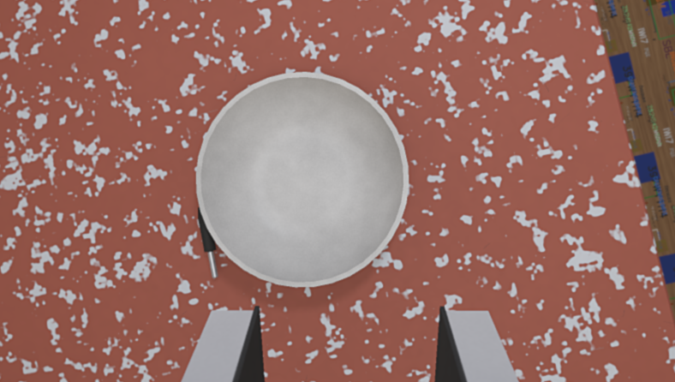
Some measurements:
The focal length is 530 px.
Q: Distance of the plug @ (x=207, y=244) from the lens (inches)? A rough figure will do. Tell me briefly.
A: Roughly 14 in.
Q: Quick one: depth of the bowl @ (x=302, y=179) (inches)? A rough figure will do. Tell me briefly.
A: It's about 14 in away.
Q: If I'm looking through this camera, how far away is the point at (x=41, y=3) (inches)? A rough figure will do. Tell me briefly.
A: It's 15 in away.
